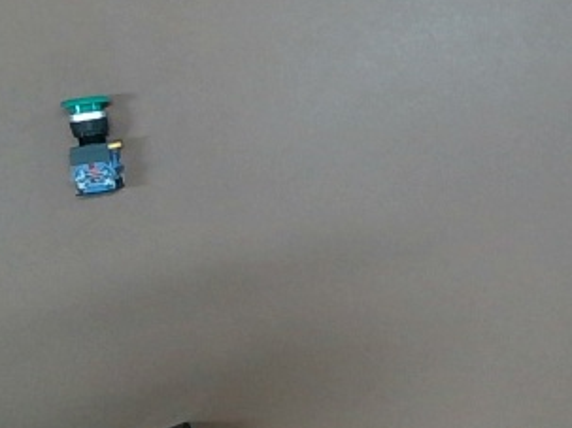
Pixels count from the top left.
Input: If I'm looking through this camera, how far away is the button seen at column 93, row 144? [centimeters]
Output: Its depth is about 59.5 centimeters.
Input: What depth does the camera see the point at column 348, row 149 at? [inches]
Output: That's 23.7 inches.
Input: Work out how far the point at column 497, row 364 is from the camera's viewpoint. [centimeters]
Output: Estimated at 61.5 centimeters.
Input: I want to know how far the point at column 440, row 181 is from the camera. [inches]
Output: The camera is 23.6 inches from the point at column 440, row 181.
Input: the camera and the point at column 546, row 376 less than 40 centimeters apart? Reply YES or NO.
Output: NO
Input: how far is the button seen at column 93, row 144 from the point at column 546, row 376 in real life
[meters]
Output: The distance is about 0.424 meters.
